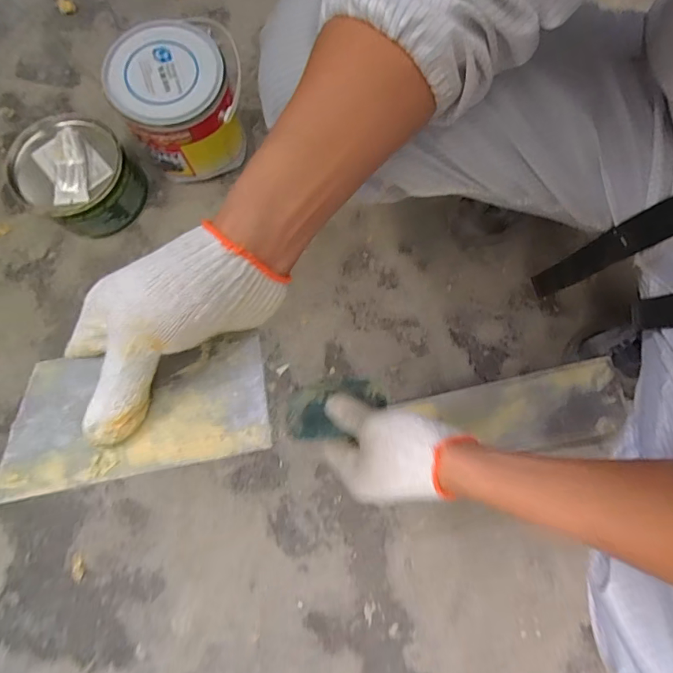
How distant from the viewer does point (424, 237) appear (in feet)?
2.17

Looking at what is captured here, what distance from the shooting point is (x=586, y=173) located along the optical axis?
1.199 feet

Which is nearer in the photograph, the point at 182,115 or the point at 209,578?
the point at 182,115

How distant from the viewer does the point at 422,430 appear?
1.173ft

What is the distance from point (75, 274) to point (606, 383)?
0.78 m

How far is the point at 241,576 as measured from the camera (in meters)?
0.60

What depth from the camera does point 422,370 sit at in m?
0.64

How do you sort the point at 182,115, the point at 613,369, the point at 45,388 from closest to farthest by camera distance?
1. the point at 45,388
2. the point at 182,115
3. the point at 613,369

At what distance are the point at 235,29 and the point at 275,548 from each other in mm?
859

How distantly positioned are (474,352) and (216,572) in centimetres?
47.0

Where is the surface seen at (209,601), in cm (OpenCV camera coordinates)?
(-16.5, 34.2, 60.1)

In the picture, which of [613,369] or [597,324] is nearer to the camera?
[613,369]

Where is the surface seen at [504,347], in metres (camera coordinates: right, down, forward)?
(0.257, 0.013, 0.645)

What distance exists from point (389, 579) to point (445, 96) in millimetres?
595

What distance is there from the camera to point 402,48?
0.757 feet

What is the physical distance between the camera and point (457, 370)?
2.105ft

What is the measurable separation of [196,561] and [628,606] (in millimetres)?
499

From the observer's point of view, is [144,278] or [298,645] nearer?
[144,278]

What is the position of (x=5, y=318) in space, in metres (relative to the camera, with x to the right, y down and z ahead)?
(-0.494, -0.032, 0.643)

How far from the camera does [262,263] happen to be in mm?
237

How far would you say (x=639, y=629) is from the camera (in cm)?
30.9

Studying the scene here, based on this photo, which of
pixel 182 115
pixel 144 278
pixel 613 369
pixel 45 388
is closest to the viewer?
pixel 144 278

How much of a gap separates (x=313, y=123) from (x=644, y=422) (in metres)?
0.38
